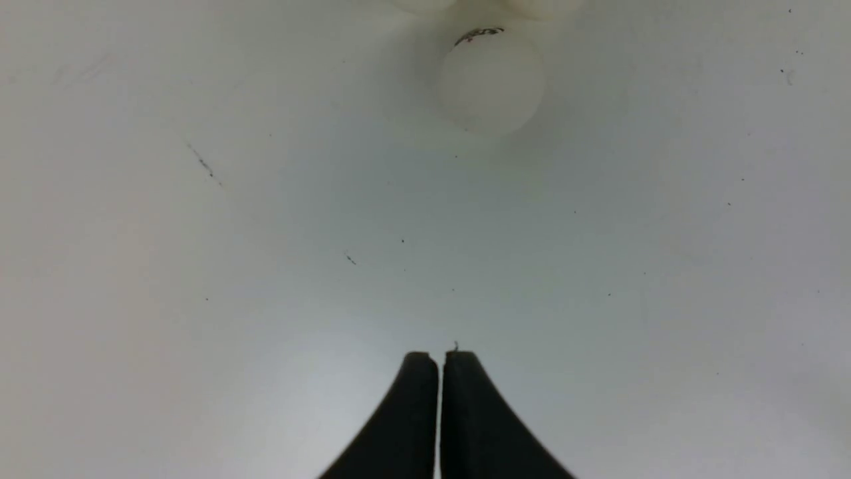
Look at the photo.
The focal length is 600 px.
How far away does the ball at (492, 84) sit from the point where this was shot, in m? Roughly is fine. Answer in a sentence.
Measured from the camera, the ball at (492, 84) is 0.21 meters away.
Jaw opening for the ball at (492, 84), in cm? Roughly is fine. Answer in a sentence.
Edge to edge, the ball at (492, 84) spans 4 centimeters.
